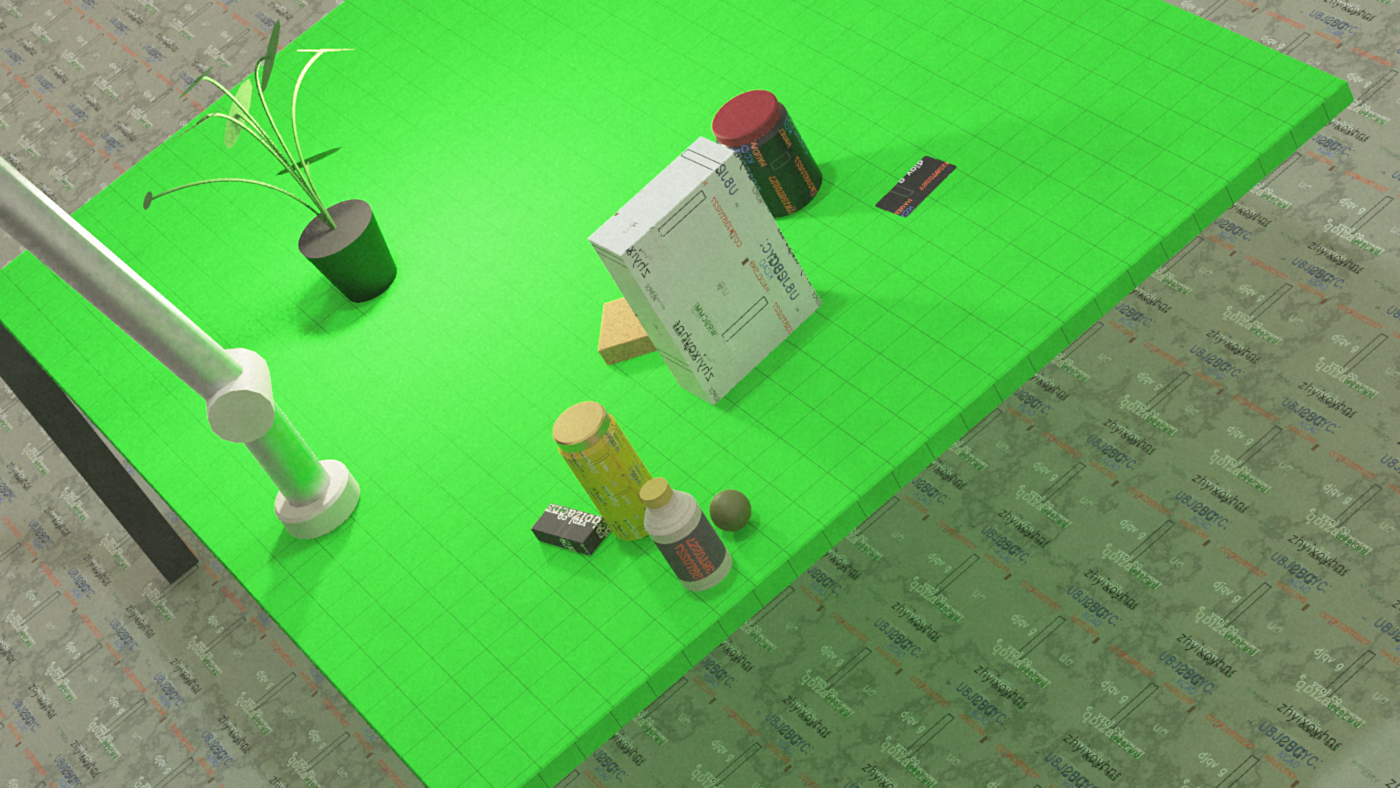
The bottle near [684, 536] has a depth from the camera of 9.9 ft.
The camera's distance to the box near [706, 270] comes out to 10.5 ft.
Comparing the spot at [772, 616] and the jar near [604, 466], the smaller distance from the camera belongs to the jar near [604, 466].
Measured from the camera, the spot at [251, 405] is 10.8 ft away.
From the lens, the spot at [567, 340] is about 11.4 ft away.
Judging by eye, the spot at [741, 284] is 10.6 ft from the camera.
